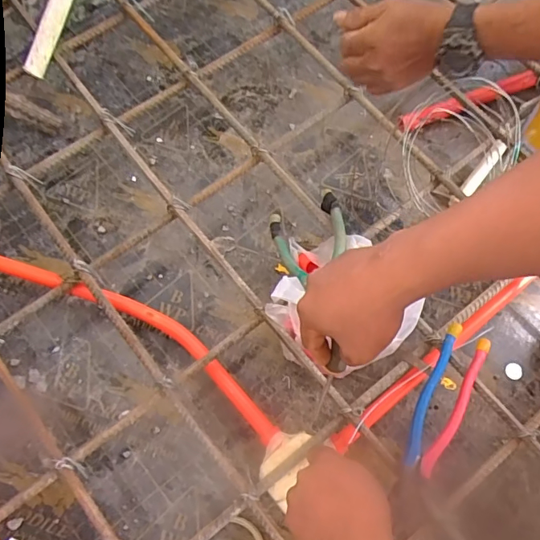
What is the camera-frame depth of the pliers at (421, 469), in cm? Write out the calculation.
Edge pixels: (481, 338), (408, 532)
True size across the view: about 24.4 cm
Size in pixels = sqrt((481 - 408)^2 + (532 - 338)^2) = 207 px
Focal length: about 470 px
Depth = focal length * true size / size in pixels = 470 * 24.4 / 207 = 55.4 cm
